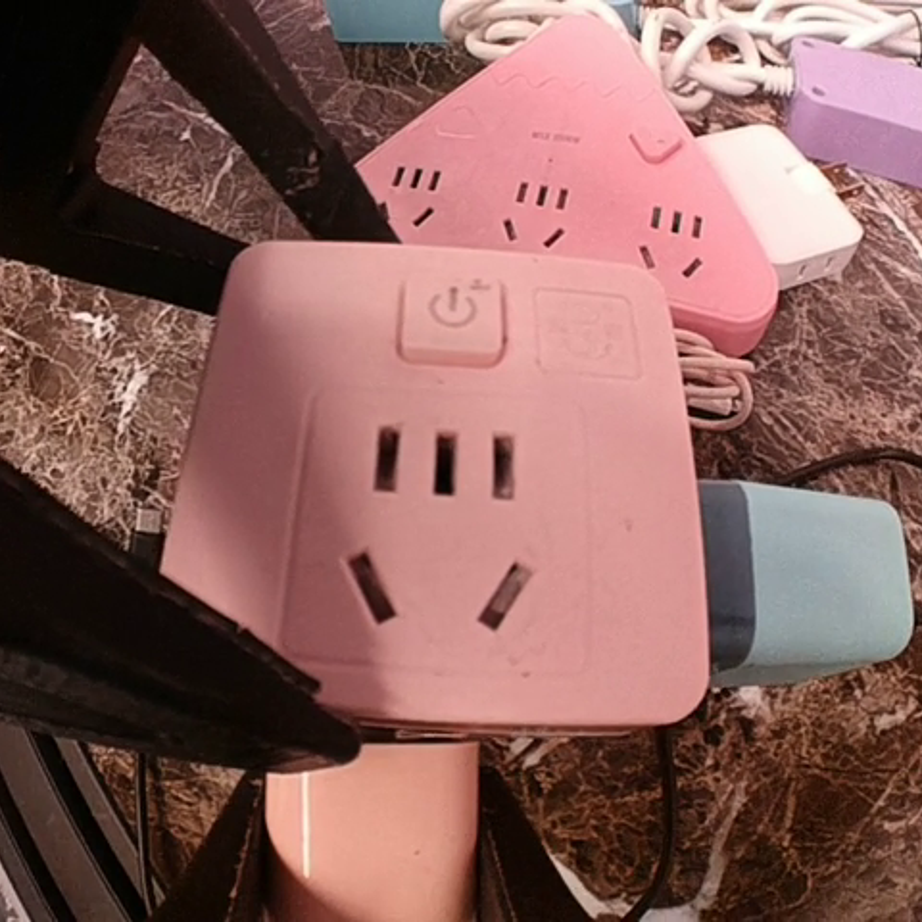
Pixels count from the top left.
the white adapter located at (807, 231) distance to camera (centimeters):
17.8
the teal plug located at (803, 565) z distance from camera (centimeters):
7.6
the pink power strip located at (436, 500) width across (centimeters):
5.7
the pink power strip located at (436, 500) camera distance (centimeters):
6.8
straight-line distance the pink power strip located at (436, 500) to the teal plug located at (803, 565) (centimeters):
5.4
